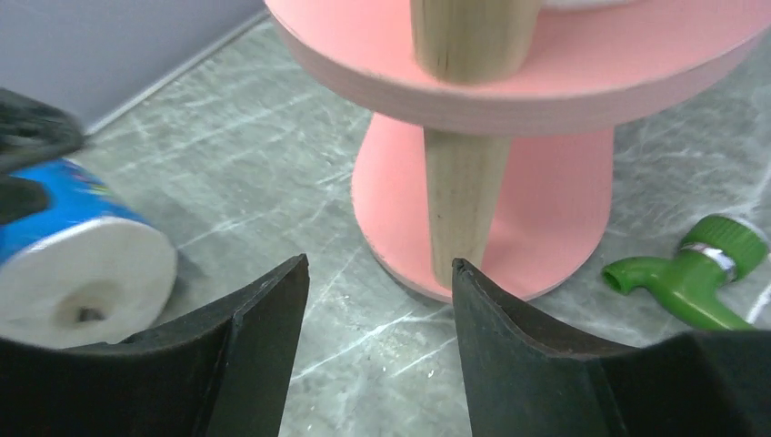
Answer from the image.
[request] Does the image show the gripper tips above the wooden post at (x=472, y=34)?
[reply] No.
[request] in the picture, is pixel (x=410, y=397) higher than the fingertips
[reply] No.
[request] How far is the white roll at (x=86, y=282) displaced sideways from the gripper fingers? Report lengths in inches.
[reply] Left: 6.7 in.
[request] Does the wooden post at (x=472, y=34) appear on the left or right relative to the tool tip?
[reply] Right.
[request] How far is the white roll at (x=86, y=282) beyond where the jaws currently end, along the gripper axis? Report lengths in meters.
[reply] Around 0.033 m.
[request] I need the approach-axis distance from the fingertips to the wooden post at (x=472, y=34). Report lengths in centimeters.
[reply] Around 0.6 cm.
